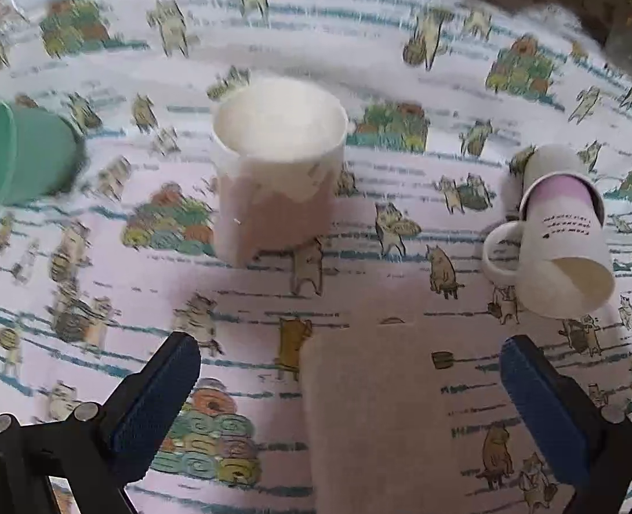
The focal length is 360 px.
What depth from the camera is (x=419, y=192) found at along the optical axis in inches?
11.85

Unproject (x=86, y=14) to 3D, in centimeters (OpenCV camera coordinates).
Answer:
(-18.9, -18.4, 18.9)

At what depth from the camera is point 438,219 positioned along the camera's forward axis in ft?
0.942

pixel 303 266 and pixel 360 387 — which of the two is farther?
pixel 303 266

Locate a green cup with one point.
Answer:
(22,153)

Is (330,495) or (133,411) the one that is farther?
(330,495)

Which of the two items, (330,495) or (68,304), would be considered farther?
(68,304)

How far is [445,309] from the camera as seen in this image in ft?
0.801

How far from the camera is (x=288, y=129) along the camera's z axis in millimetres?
230

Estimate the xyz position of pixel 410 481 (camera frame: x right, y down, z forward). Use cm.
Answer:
(5.4, 13.7, 18.0)

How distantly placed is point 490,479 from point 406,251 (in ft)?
0.590

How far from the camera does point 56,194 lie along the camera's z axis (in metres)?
0.266

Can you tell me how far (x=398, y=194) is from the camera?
0.975 ft

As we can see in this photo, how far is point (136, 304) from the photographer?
0.731 ft

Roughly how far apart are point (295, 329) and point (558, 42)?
1.065ft

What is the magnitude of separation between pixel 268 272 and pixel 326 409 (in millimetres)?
100

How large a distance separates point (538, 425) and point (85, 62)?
367 mm

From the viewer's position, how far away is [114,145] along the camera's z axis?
0.950ft
